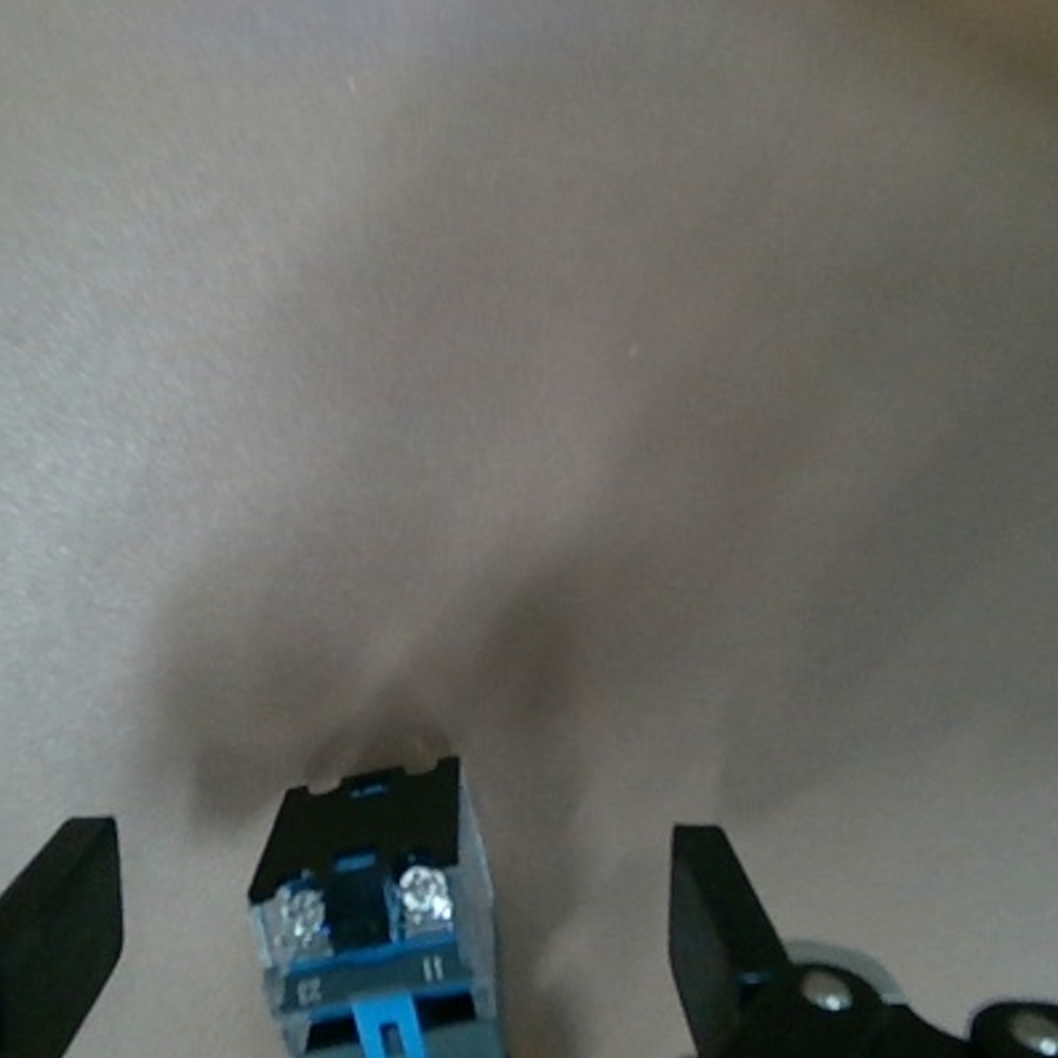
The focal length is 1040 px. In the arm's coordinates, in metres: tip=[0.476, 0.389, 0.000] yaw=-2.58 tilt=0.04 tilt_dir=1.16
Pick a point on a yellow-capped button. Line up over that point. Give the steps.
Yellow-capped button: at (374, 947)
Going straight down, the gripper lands at: (404, 859)
Error right in the picture ≈ -0.002 m
Error up in the picture ≈ 0.000 m
Picture right, in the arm's axes = (cos(yaw), sin(yaw)) = (cos(-2.58), sin(-2.58)) = (-0.846, -0.533)
Picture up, in the arm's axes = (-sin(yaw), cos(yaw)) = (0.533, -0.846)
Move = error right × picture right + error up × picture up = -0.002 × (-0.846, -0.533) + 0.000 × (0.533, -0.846) = (0.002, 0.001) m
Target = tip + move = (0.476, 0.389) + (0.002, 0.001) = (0.478, 0.390) m
Length of the move = √(0.002² + 0.001²) = 0.002 m
Lined up already (within 0.02 m)? 0.002 < 0.02, so yes
